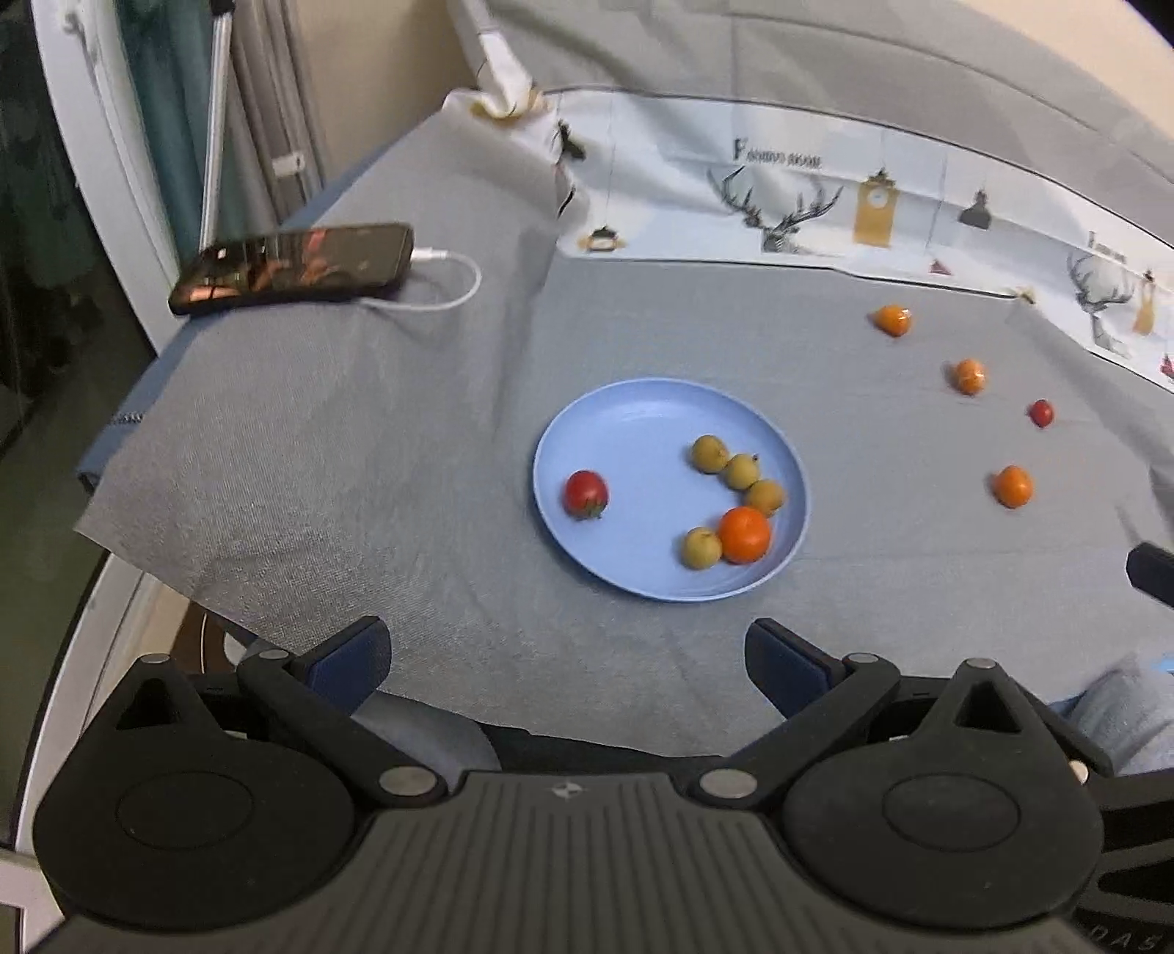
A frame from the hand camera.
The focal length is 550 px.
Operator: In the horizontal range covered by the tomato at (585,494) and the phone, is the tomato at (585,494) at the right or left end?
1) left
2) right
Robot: 2
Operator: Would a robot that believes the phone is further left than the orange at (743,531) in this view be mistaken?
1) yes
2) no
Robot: 2
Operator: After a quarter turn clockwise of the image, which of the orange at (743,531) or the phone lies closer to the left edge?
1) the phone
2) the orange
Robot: 2
